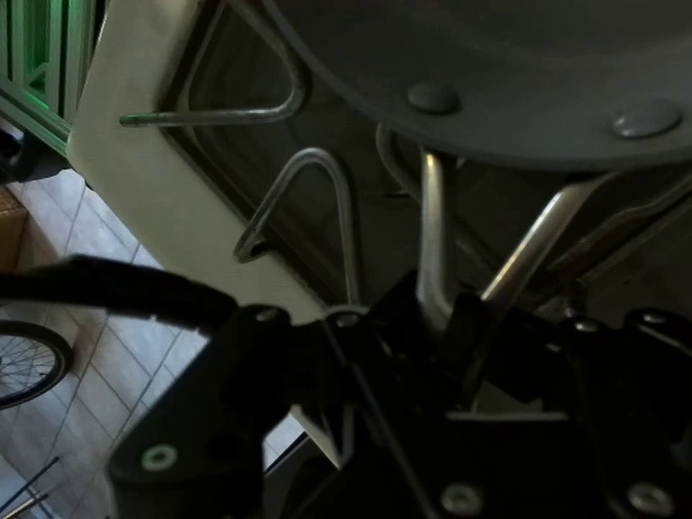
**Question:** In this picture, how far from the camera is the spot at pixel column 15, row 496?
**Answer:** I'd say 3.66 m.

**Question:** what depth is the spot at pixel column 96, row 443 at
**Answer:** I'd say 3.00 m.

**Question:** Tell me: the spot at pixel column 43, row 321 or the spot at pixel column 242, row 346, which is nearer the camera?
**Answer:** The spot at pixel column 242, row 346 is closest.

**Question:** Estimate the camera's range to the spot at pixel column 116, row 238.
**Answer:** 2.10 m from the camera.

